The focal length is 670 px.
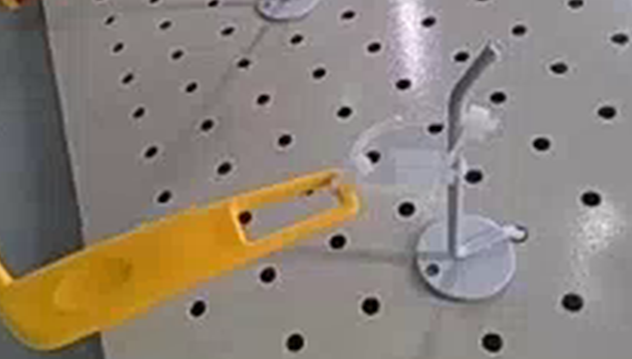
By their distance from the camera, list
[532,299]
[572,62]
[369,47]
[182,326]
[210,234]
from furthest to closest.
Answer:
[369,47] > [572,62] > [182,326] > [532,299] > [210,234]

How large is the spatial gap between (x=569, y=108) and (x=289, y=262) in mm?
125

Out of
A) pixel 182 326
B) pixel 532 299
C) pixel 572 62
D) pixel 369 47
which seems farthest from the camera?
pixel 369 47

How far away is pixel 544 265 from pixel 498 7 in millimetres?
133

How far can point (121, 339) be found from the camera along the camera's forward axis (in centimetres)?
25.2

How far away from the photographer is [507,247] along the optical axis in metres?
0.238

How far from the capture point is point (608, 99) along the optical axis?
0.878 feet

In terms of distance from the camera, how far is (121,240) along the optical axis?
0.172m

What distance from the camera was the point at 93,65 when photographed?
1.162 ft

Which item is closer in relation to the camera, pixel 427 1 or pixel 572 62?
pixel 572 62

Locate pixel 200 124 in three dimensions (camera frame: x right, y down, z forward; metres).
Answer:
(-0.055, -0.026, 0.309)

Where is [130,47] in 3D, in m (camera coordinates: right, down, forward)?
(-0.103, -0.073, 0.356)

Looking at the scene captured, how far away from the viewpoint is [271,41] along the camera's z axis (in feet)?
1.087

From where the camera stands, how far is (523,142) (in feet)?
0.868

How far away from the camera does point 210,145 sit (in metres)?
0.300

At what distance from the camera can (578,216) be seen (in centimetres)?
24.2

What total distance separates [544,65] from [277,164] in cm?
12.0

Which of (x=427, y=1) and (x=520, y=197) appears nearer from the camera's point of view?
(x=520, y=197)

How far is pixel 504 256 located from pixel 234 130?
0.425 feet

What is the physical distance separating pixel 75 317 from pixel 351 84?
0.576 ft

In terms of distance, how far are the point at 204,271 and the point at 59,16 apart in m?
0.288

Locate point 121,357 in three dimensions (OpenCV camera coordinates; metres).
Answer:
(-0.073, 0.066, 0.248)

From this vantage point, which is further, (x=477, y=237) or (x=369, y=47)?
(x=369, y=47)
